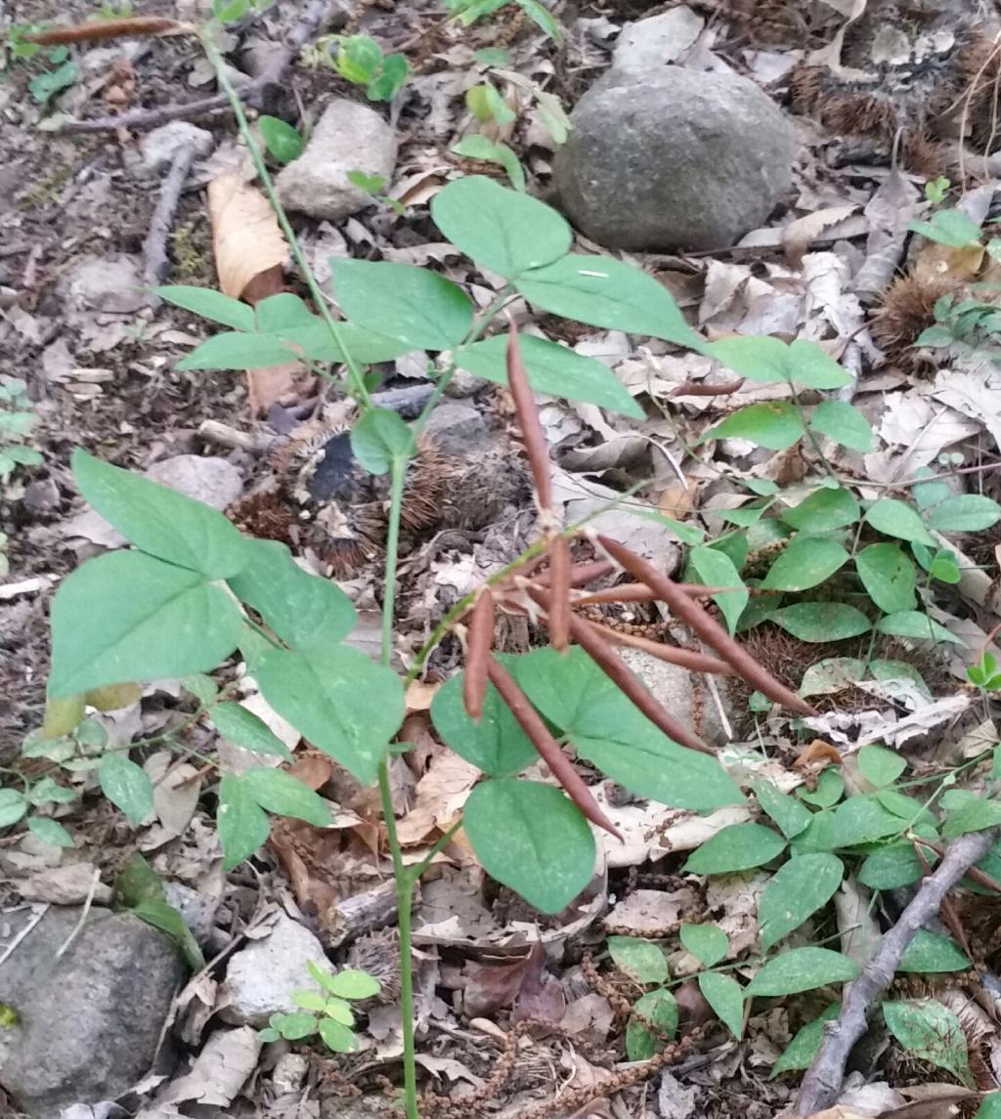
the green leaf at <621, 733> actual length (cm): 6.0
the green leaf at <621, 733> distance from viewpoint (cm): 35.0
Distance (the slender green stem at <284, 222>, the rock with flat surface at <674, 160>) (cm): 42.5
the slender green stem at <284, 222> - width (cm): 0.3
the slender green stem at <284, 222> camera range (cm): 37.3
width across the rock with flat surface at <674, 160> (cm): 12.7
